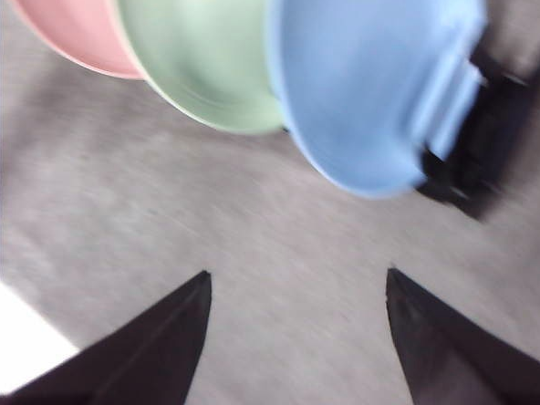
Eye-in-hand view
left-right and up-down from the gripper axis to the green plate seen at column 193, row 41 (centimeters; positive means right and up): -8.3, 6.0
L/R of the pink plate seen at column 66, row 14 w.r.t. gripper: left
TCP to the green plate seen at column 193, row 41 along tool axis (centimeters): 24.8
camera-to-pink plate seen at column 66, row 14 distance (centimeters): 37.8
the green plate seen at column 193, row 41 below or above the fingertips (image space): above
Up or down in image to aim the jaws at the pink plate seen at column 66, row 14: up
